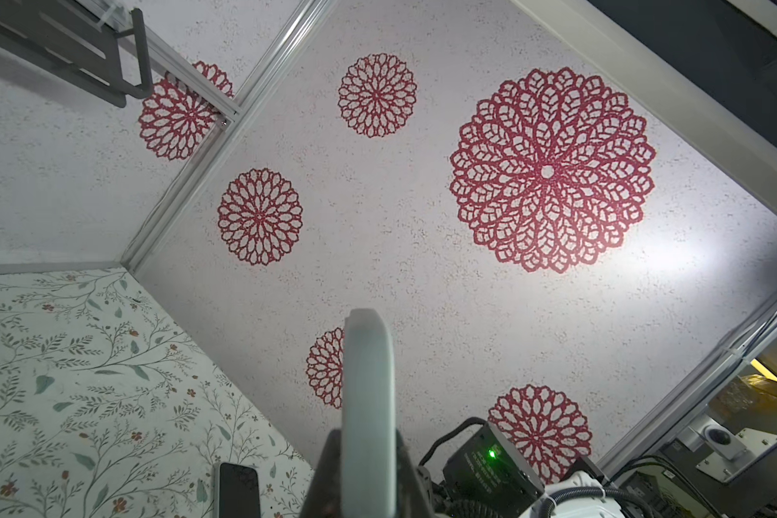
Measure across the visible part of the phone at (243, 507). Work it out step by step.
Actual size ≈ 6.8 cm
Edge pixels: (215, 507), (260, 507)
Apparent size = 260 − 215 = 45 px
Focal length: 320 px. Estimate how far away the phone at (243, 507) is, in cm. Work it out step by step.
Distance from the camera = focal length × actual size / apparent size = 320 × 6.8 / 45 = 48.4 cm
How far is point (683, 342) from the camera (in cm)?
61.6
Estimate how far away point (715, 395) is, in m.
0.583
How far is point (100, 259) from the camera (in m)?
0.723
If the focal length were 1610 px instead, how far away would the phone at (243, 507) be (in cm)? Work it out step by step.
Distance from the camera = focal length × actual size / apparent size = 1610 × 6.8 / 45 = 243.3 cm
